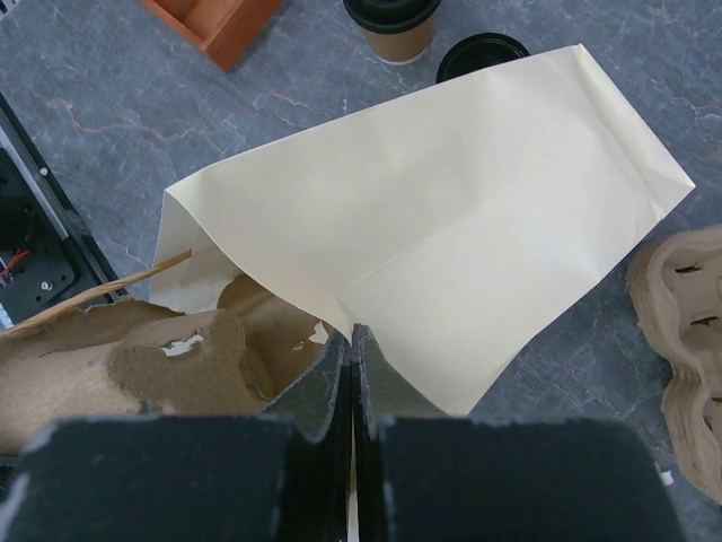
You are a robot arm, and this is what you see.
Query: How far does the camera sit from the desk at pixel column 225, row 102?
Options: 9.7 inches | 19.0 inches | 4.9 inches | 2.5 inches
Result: 19.0 inches
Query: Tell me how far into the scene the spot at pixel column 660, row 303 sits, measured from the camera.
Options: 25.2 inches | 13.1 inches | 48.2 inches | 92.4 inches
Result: 13.1 inches
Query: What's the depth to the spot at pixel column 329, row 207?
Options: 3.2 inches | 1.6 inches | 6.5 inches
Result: 6.5 inches
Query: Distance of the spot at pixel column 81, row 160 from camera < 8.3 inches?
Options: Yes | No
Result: No
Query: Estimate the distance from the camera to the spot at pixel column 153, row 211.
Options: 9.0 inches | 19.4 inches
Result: 19.4 inches
